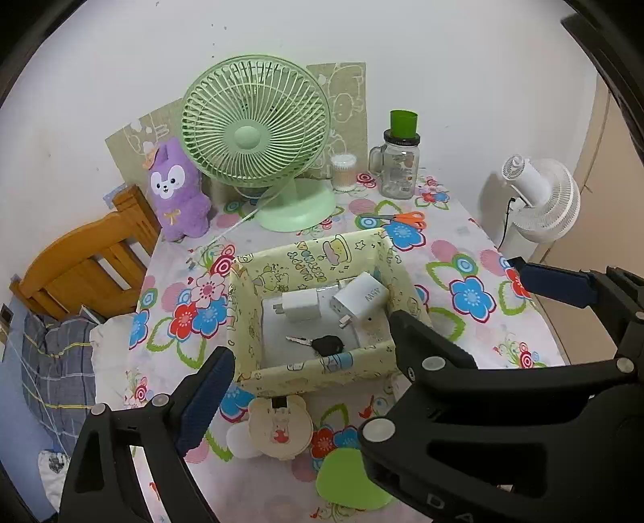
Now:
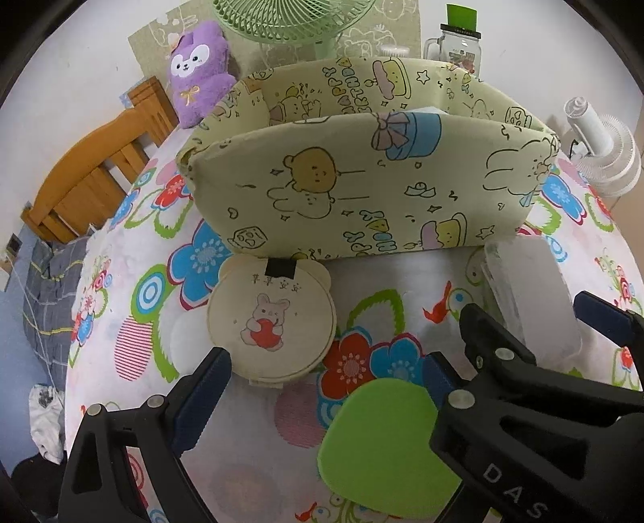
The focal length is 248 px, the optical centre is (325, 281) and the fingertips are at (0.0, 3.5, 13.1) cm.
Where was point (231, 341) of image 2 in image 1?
[266, 443]
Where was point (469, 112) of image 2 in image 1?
[391, 274]
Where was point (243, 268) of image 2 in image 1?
[261, 406]
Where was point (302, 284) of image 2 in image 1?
[292, 409]
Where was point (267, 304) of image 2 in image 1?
[278, 422]
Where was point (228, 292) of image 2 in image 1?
[257, 419]
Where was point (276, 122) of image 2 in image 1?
[259, 290]
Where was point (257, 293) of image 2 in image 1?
[271, 418]
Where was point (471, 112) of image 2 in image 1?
[392, 275]
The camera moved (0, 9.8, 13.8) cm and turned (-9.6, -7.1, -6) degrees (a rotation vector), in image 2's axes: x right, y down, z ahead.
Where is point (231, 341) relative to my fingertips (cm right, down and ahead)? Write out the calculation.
Same point in image 1: (266, 443)
Lens distortion: too large to triangulate
Depth by eye ≈ 12.2 cm
Right of the camera ≈ -5.0 cm
Down from the camera ≈ 3.2 cm
From the fingertips = (right, down, depth) − fingertips = (-5.0, 3.2, 12.2) − (0.0, 3.5, 13.1) = (-5.0, -0.3, -0.9) cm
Between the fingers? maybe
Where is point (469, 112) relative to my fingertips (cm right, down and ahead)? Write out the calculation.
Same point in image 1: (391, 274)
Lens distortion: too large to triangulate
Depth by eye ≈ 14.0 cm
Right of the camera ≈ 11.7 cm
Down from the camera ≈ -13.8 cm
From the fingertips = (right, down, depth) − fingertips = (11.7, -13.8, 14.0) − (0.0, 3.5, 13.1) = (11.7, -17.3, 0.9) cm
Between the fingers? no
